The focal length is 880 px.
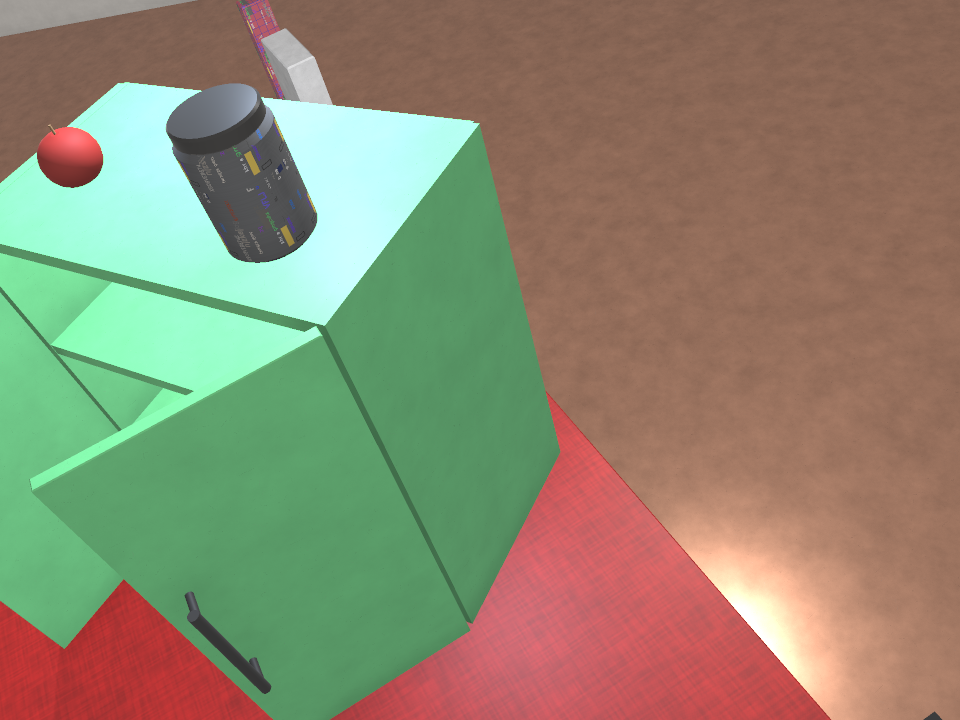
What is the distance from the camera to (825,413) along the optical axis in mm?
1889

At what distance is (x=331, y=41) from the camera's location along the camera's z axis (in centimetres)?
350.9

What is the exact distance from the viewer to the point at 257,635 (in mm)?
868

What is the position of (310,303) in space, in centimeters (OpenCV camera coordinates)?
(-13.6, -4.5, 70.9)

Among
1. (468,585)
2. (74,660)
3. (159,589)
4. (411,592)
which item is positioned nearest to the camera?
(159,589)

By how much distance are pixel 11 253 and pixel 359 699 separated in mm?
619

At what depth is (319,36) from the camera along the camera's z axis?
356.0 centimetres

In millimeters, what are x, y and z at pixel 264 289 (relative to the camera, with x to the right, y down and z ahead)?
(-179, -59, 733)

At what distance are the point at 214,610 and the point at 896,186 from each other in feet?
6.90

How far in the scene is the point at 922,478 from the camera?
5.718 ft

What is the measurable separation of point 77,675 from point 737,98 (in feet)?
7.74

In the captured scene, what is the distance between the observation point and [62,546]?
1.12 meters

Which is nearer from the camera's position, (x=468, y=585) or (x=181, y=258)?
(x=181, y=258)

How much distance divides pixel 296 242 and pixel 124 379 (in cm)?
50.1

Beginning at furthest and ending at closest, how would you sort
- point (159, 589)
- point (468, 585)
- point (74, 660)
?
point (74, 660)
point (468, 585)
point (159, 589)

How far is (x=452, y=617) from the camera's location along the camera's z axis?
102.8 centimetres

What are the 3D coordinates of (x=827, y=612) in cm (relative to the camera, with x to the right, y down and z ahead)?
(63.3, 46.0, 160.9)

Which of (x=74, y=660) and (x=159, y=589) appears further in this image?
(x=74, y=660)

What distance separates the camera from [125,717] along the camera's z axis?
109.0 cm

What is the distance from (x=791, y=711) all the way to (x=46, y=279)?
94.5cm

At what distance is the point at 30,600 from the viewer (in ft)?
3.62

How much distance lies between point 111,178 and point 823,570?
140.0 cm

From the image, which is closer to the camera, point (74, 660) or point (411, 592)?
point (411, 592)
